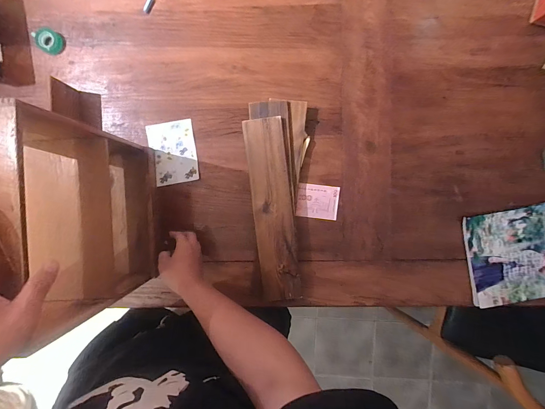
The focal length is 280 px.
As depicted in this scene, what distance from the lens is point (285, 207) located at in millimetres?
601

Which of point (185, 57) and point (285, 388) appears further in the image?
point (185, 57)

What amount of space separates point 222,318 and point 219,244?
0.231m

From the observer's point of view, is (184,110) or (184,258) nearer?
(184,258)

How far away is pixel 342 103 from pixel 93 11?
23.89 inches

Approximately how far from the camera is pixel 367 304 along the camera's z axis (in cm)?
65.5

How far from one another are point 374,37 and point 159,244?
2.246 ft

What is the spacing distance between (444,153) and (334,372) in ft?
4.280

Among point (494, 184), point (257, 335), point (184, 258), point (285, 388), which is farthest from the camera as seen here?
point (494, 184)

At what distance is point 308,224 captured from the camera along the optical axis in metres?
0.645

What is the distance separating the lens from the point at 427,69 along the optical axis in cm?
63.3

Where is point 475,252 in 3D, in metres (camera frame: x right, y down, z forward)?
(0.464, 0.110, 0.639)

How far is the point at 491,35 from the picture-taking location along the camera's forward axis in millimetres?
632

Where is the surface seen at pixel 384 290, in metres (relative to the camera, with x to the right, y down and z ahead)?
(0.263, 0.203, 0.658)

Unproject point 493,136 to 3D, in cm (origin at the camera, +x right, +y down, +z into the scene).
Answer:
(49.7, -15.4, 63.0)

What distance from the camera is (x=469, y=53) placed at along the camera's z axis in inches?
24.79

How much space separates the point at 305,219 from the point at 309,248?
67 millimetres

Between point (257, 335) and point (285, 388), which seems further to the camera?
point (257, 335)

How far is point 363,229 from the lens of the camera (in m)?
0.644

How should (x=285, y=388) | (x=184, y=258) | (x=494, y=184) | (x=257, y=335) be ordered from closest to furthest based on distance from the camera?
1. (x=285, y=388)
2. (x=257, y=335)
3. (x=184, y=258)
4. (x=494, y=184)

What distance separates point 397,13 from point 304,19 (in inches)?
8.23

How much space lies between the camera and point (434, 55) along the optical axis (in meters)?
0.633

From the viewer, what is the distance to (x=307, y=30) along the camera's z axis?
2.086 feet
